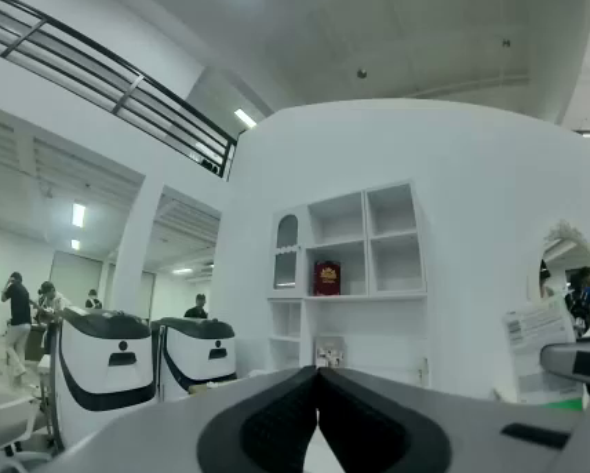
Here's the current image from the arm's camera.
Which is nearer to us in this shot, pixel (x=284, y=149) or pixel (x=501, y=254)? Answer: Pixel (x=501, y=254) sits closer.
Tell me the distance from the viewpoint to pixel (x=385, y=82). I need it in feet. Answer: Around 13.3 ft.
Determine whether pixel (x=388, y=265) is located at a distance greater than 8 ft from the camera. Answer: no
